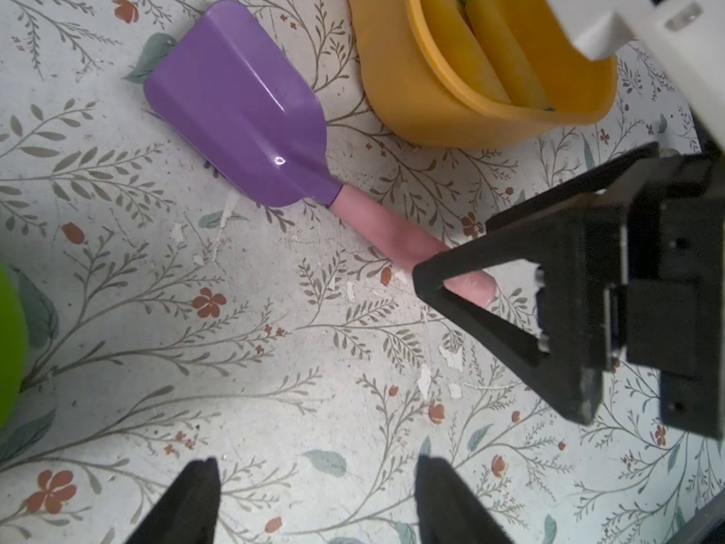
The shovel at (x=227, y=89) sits 6.0 inches from the gripper's fingertips.
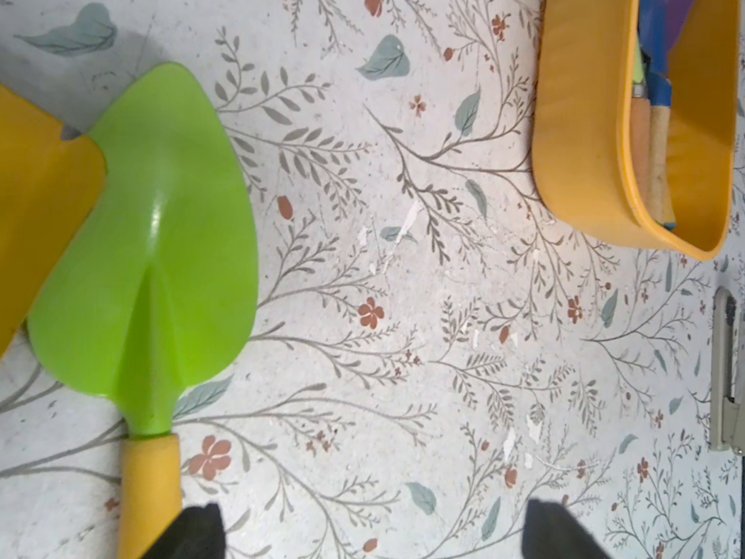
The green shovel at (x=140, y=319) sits 4.0 inches from the gripper's fingertips.
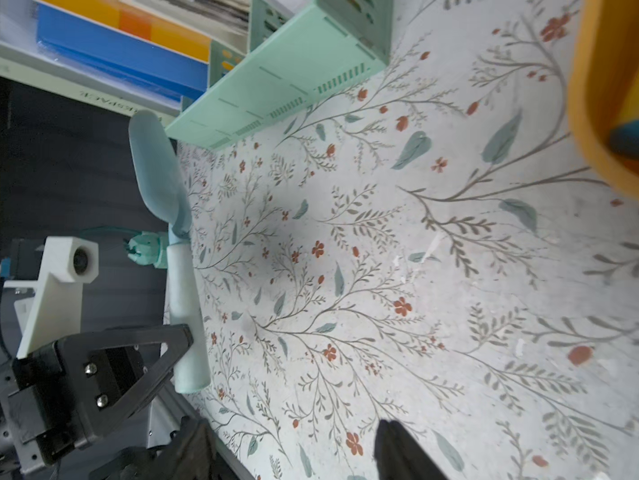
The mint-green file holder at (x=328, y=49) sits 10.2 inches from the gripper's fingertips.
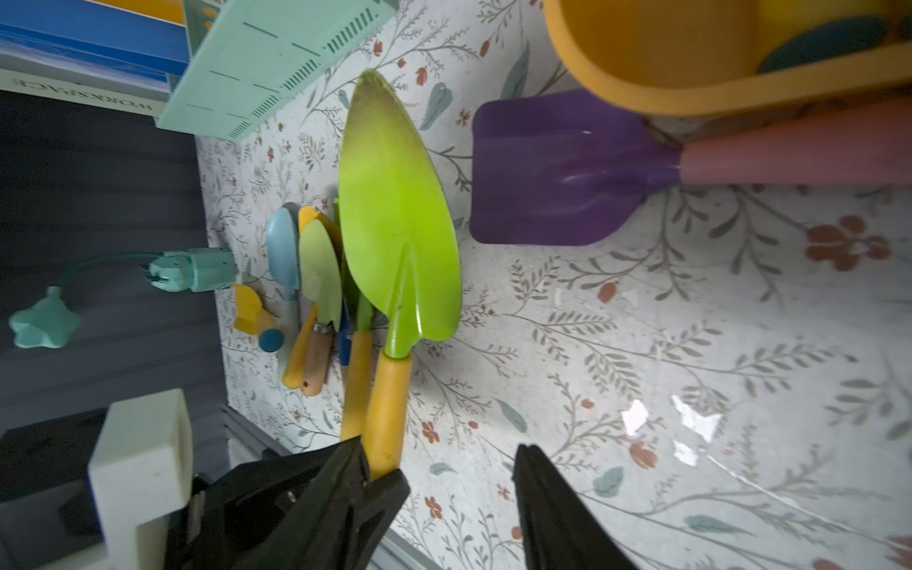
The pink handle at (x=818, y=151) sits 5.9 inches from the gripper's fingertips.
